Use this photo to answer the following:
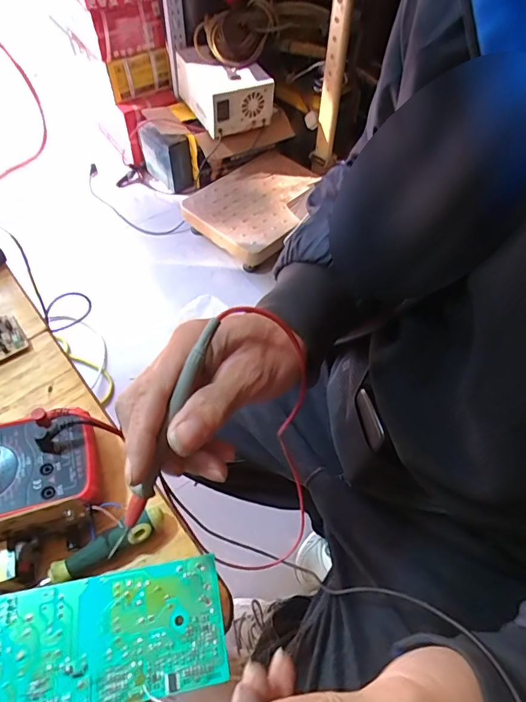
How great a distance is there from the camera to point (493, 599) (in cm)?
40.4

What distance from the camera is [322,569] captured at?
77.4 centimetres

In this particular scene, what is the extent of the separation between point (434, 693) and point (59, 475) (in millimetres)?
276

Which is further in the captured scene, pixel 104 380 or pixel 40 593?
pixel 104 380

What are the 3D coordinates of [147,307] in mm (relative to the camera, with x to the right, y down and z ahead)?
(-326, -123, 1260)

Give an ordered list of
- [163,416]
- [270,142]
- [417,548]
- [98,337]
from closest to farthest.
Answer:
1. [163,416]
2. [417,548]
3. [98,337]
4. [270,142]

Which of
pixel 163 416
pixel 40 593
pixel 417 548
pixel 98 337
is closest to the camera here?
pixel 163 416

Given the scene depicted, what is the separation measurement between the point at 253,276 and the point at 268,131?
19.00 inches

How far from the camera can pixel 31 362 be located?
1.438ft

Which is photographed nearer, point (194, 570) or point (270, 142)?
point (194, 570)

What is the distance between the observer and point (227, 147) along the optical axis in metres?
1.360

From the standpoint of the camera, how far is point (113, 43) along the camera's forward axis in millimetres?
1276

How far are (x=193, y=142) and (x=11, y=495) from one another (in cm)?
126.5

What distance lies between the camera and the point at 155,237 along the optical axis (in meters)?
1.369

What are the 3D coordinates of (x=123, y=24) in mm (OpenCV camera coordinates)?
(-386, -900, 1239)

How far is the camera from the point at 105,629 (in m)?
0.281

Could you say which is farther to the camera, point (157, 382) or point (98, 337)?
point (98, 337)

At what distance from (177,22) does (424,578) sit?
1.546 meters

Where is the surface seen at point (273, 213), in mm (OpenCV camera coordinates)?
(30, -390, 1271)

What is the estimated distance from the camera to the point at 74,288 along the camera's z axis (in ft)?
4.068

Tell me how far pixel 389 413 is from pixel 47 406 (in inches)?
12.15

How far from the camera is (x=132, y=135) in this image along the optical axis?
1.369m

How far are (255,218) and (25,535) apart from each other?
1.087m
